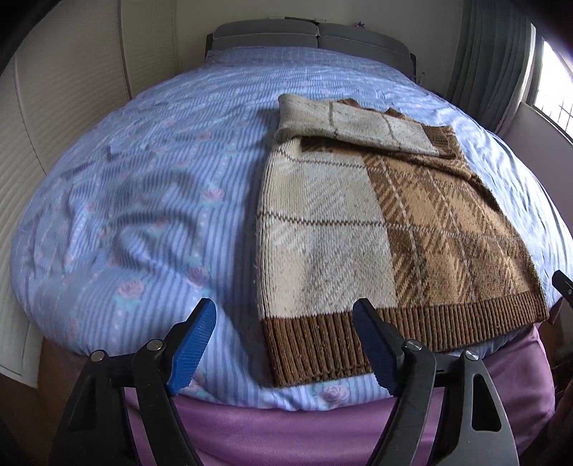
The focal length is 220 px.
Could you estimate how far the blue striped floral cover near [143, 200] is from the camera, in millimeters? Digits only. 211
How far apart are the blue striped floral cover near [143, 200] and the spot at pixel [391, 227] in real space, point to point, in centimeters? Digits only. 27.0
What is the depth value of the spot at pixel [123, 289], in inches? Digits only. 5.2
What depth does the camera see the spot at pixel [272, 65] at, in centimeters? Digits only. 75.8
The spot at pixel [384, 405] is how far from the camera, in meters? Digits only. 0.135
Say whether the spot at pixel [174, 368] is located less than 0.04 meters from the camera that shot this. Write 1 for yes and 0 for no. 0
